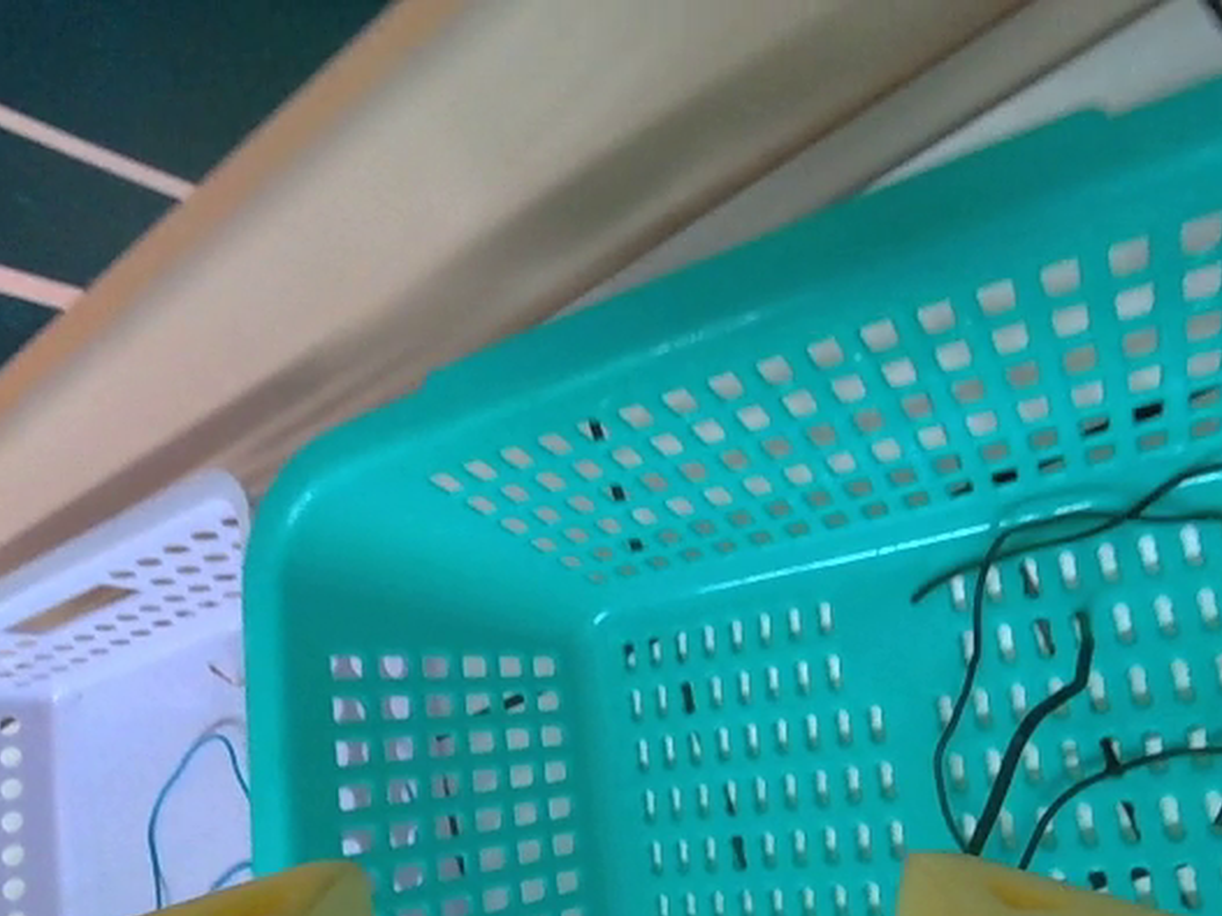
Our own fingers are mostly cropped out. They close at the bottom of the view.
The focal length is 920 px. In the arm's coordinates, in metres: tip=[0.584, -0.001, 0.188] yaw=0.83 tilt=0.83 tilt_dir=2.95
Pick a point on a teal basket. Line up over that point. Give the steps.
Teal basket: pixel (604, 678)
Spot straight below the gripper: (947, 818)
Offset right in the picture ~ -0.098 m
Offset up in the picture ~ 0.042 m
Picture right, in the arm's axes = (cos(yaw), sin(yaw)) = (cos(0.83), sin(0.83)) = (0.675, 0.738)
Picture up, in the arm's axes = (-sin(yaw), cos(yaw)) = (-0.738, 0.675)
Move = offset right * picture right + offset up * picture up = -0.098 * (0.675, 0.738) + 0.042 * (-0.738, 0.675) = (-0.097, -0.044) m
New position = tip + move = (0.584, -0.001) + (-0.097, -0.044) = (0.487, -0.045) m
Length of the move = sqrt((-0.097)**2 + (-0.044)**2) = 0.107 m
Lined up already (within 0.02 m)? 0.107 >= 0.02, so no
